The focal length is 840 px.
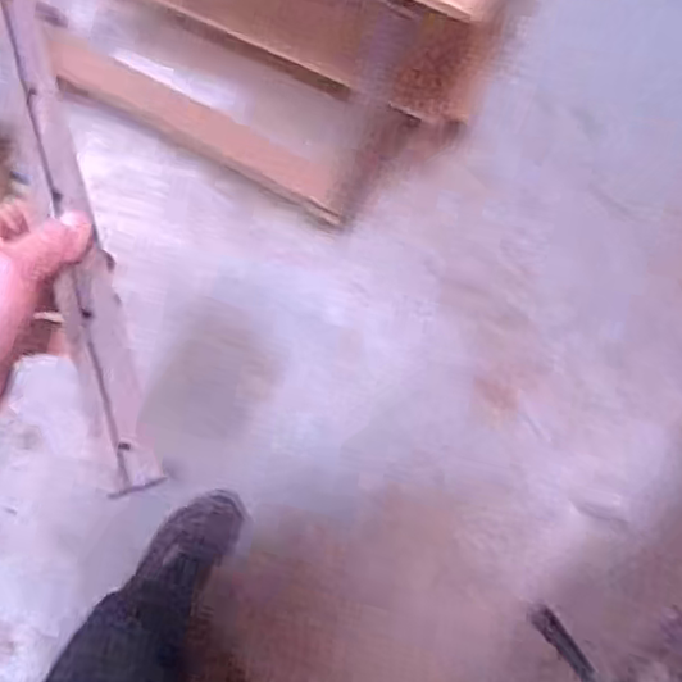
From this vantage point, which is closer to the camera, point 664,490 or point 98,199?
point 98,199

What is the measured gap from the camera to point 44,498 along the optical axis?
4.234 ft

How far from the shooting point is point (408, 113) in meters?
1.30

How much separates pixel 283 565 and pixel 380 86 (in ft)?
2.46

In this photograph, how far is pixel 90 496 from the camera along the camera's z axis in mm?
1319

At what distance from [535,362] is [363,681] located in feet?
1.74

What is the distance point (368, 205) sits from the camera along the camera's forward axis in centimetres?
136.0

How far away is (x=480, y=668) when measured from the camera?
4.192ft

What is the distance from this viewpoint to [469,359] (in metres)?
1.36

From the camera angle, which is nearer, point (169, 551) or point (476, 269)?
point (169, 551)

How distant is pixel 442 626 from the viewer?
130.7 centimetres

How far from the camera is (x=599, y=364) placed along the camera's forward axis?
1436 mm

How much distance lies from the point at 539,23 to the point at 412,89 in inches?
11.55

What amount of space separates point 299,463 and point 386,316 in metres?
0.27

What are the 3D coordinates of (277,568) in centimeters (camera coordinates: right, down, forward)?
(-10.1, 33.4, 134.8)

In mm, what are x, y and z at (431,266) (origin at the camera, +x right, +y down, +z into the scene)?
(146, -129, 1413)

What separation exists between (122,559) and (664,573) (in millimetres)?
790

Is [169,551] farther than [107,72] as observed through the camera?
No

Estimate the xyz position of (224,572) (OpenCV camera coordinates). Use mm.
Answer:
(-174, 329, 1296)

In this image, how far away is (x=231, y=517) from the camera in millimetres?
1298

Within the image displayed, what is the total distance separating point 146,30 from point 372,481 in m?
0.86
